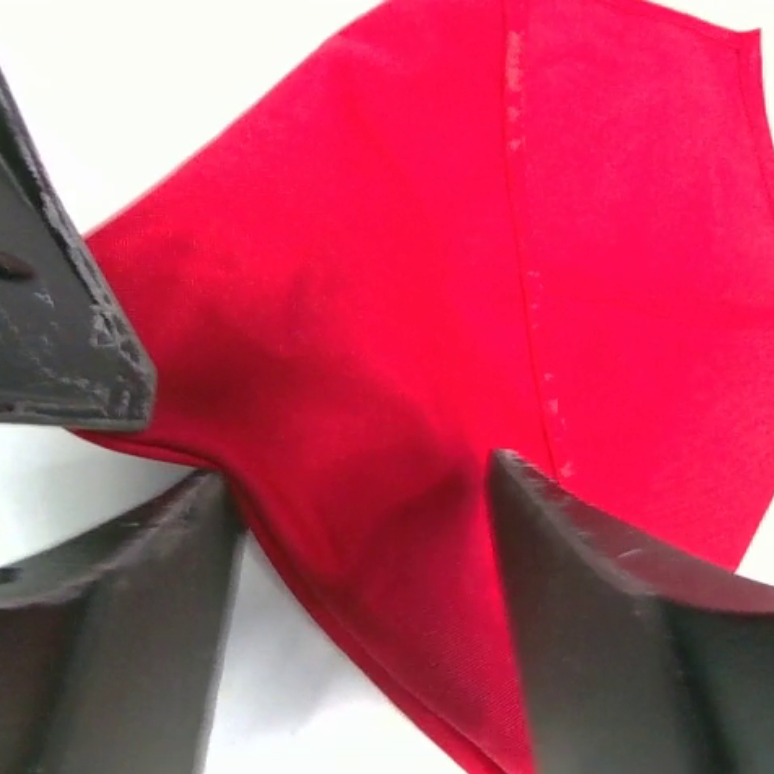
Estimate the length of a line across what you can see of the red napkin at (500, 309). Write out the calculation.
True size ≈ 20.3 cm
Opposite edges: (273, 91), (746, 546)
Apparent size = sqrt((746 - 273)^2 + (546 - 91)^2) = 656 px
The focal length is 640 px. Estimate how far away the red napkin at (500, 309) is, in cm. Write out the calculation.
Distance = focal length * true size / apparent size = 640 * 20.3 / 656 = 19.8 cm
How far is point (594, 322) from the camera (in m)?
0.202
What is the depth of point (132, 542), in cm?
9.2
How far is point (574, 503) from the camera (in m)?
0.110
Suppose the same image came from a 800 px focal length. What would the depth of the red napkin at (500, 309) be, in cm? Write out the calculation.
Distance = focal length * true size / apparent size = 800 * 20.3 / 656 = 24.8 cm
